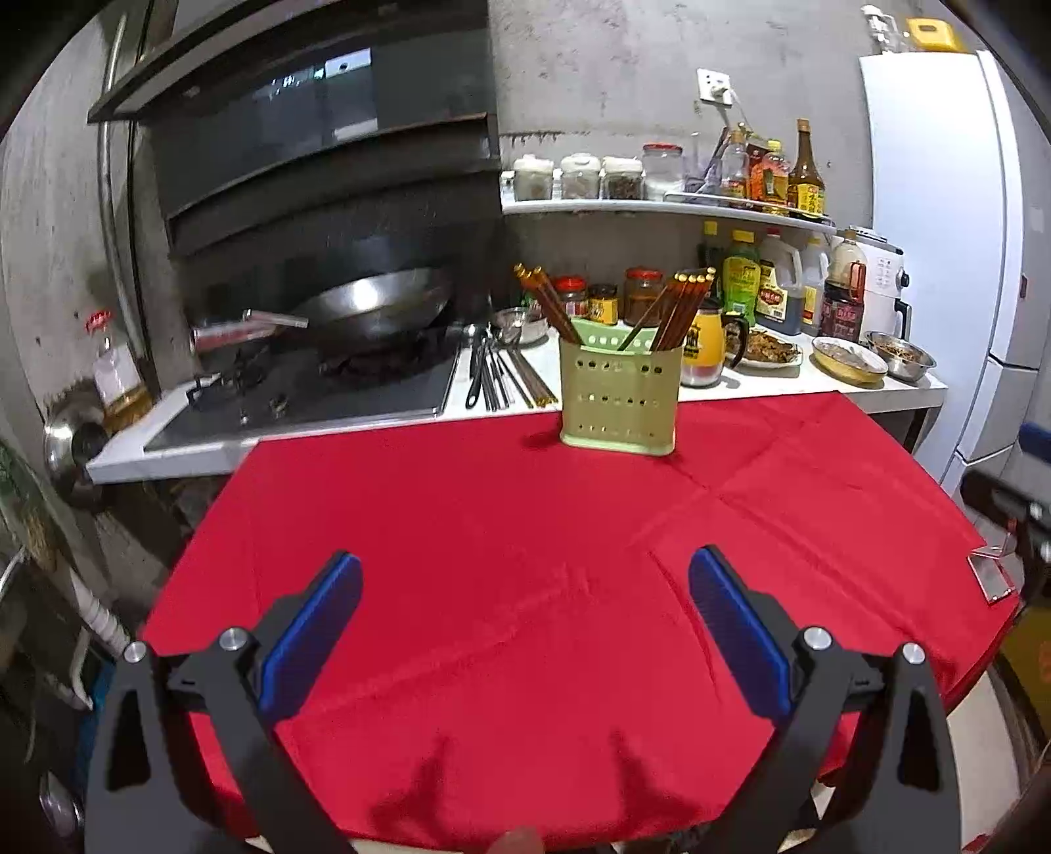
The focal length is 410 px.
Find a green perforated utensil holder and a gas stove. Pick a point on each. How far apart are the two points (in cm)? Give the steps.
Green perforated utensil holder: pixel (618, 399), depth ≈ 44.5 cm
Gas stove: pixel (399, 387), depth ≈ 65.5 cm
Difference in the image plane ≈ 31.8 cm
Depth difference = 65.5 - 44.5 = 21.0 cm
Distance = √(difference in the image plane² + depth difference²) = √(31.8² + 21.0²) = 38.1 cm
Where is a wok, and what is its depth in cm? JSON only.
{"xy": [348, 324], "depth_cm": 56.6}
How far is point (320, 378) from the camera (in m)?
0.73
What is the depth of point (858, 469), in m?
0.39
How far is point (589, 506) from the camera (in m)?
0.40
